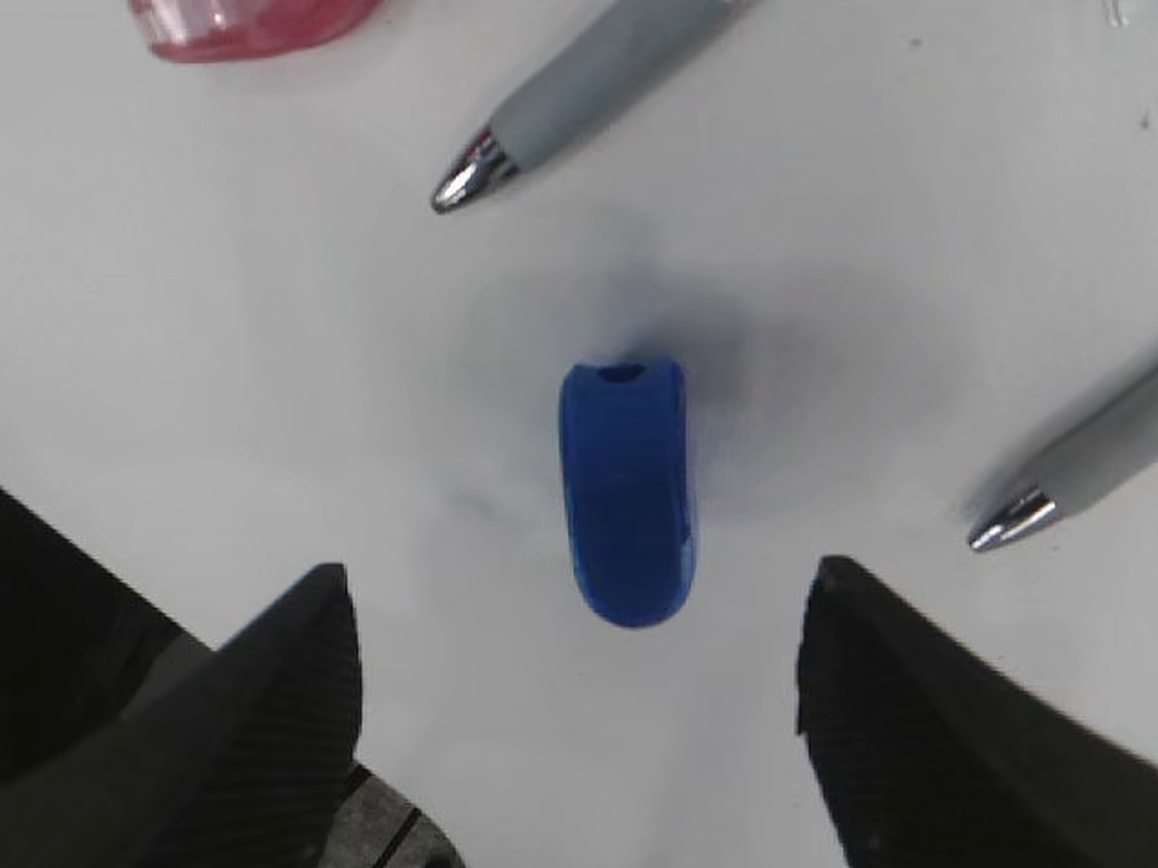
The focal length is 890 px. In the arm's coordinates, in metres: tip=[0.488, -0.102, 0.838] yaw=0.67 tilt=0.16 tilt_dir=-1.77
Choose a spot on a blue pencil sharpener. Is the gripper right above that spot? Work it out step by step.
Blue pencil sharpener: pixel (625, 490)
Going straight down, the gripper lands at: (585, 517)
Gap right in the picture ≈ 0.006 m
Gap up in the picture ≈ 0.004 m
Picture right, in the arm's axes = (cos(yaw), sin(yaw)) = (cos(0.67), sin(0.67)) = (0.784, 0.621)
Picture up, in the arm's axes = (-sin(yaw), cos(yaw)) = (-0.621, 0.784)
Move = gap right × picture right + gap up × picture up = 0.006 × (0.784, 0.621) + 0.004 × (-0.621, 0.784) = (0.002, 0.007) m
Goal = tip + move = (0.488, -0.102) + (0.002, 0.007) = (0.490, -0.095) m
Length of the move = √(0.002² + 0.007²) = 0.007 m
Lined up (within 0.02 m)? 0.007 < 0.02, so yes
